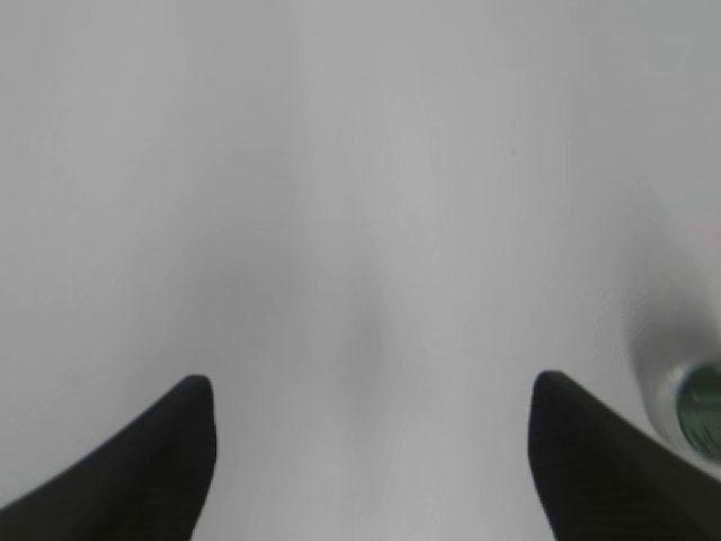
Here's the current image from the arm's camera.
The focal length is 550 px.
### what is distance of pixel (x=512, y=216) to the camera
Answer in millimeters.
Looks like 387 millimeters.

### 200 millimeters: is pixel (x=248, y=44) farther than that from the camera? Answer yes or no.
yes

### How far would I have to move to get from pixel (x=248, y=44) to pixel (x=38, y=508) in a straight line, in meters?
Somewhere around 0.423 meters.

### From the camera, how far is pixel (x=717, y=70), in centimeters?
About 42.5 centimeters from the camera.

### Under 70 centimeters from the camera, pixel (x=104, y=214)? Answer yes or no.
yes

